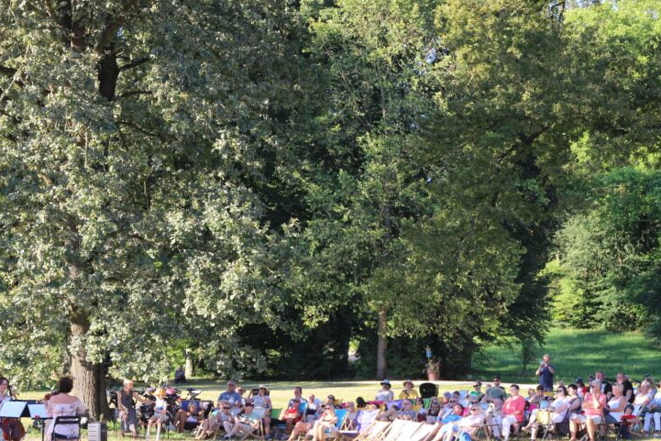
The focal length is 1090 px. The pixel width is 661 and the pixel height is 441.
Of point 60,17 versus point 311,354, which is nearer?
point 60,17

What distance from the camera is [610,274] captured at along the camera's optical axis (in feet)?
176

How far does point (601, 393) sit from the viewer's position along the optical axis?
20.7 m

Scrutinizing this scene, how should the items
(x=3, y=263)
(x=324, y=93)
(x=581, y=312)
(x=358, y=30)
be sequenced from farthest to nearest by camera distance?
1. (x=581, y=312)
2. (x=358, y=30)
3. (x=324, y=93)
4. (x=3, y=263)

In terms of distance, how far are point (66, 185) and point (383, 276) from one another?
19.1m

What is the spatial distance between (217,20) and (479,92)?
6.26m

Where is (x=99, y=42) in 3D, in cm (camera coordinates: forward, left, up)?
(2044, 435, 335)

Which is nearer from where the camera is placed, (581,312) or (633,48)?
(633,48)

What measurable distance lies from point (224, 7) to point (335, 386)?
61.1ft

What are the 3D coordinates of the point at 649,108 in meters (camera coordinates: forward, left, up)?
(22.95, -6.61, 2.32)

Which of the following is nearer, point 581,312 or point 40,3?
point 40,3

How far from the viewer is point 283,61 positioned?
21.5 metres

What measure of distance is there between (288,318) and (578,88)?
19.8 metres

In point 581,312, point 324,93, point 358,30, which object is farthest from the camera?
point 581,312

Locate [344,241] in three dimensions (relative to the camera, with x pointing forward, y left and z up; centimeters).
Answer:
(3783, -47, -73)

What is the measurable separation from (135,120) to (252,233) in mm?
3431

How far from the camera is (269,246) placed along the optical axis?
1998 cm

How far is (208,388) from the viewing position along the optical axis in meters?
37.4

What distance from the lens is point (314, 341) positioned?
4271cm

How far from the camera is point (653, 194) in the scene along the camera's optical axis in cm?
4715

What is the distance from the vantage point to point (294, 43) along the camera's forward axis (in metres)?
22.1

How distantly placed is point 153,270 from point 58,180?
2.44m

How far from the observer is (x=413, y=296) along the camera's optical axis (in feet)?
99.9
